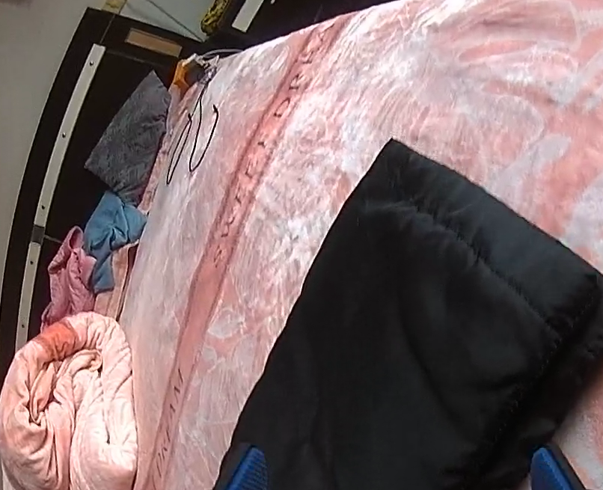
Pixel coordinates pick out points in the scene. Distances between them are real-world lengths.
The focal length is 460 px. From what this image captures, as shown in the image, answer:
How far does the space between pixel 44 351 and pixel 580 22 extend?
4.001ft

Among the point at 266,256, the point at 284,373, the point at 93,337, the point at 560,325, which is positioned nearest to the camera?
the point at 560,325

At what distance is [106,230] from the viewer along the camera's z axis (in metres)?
1.608

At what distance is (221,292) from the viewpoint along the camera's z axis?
574 millimetres

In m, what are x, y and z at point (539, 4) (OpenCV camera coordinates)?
(0.145, -0.172, 0.249)

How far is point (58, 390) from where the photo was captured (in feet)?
3.275

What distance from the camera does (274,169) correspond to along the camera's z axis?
0.541 m

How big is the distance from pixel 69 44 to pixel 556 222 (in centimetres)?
206.4

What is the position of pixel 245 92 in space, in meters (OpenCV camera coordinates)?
(-0.113, -0.289, 0.836)

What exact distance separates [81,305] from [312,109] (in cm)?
145.2

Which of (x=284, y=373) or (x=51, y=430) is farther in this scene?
(x=51, y=430)

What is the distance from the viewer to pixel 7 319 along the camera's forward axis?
187.4 cm

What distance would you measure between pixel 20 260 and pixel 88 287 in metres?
0.547

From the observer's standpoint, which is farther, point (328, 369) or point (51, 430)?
point (51, 430)

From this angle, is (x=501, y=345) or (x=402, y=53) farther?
(x=402, y=53)

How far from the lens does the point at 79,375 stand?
1073mm

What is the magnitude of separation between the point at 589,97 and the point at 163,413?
0.745 meters

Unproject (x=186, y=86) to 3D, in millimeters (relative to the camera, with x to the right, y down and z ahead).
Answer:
(-412, -556, 1504)

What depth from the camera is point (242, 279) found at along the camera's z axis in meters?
0.520

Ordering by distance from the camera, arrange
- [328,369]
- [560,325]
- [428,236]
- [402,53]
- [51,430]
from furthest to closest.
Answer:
[51,430], [402,53], [328,369], [428,236], [560,325]

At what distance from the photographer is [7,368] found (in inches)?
75.71

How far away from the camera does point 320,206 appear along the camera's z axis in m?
0.401

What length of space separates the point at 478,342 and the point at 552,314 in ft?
0.110
